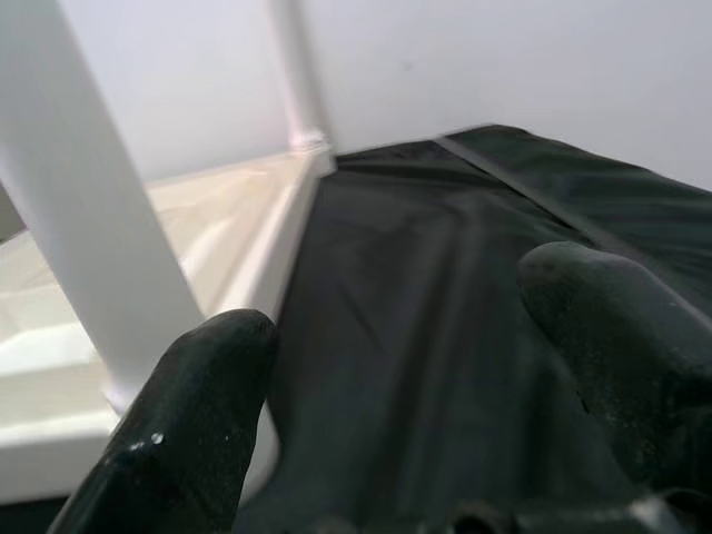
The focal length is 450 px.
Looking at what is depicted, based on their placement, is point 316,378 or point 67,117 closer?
point 67,117

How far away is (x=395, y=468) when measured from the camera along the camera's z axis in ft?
0.599

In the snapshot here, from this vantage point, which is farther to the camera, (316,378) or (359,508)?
(316,378)

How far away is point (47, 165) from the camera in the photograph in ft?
0.369

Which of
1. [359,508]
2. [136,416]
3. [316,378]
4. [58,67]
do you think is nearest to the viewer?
[136,416]

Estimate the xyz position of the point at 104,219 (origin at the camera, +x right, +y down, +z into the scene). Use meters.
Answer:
(-0.070, -0.012, 0.124)

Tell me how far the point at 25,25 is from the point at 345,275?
27.5 centimetres

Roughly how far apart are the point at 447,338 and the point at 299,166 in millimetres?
366

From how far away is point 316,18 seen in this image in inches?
21.87

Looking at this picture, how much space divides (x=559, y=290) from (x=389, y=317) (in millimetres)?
218

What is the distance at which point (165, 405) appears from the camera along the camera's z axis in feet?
0.210

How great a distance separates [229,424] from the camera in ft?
0.246

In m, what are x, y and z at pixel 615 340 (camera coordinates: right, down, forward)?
(0.040, 0.012, 0.068)

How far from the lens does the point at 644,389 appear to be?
0.063 meters

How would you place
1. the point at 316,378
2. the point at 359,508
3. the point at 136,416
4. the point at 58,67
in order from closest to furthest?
the point at 136,416 → the point at 58,67 → the point at 359,508 → the point at 316,378

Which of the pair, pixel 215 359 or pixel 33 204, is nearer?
pixel 215 359

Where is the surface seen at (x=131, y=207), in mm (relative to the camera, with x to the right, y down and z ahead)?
(-65, -16, 129)

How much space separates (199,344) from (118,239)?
0.225 ft

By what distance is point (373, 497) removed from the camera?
0.557ft

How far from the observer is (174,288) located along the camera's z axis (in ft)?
0.474

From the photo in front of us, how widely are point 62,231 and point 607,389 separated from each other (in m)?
0.132

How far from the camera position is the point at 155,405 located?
6.4cm

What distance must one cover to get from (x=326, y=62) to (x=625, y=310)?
0.588 m
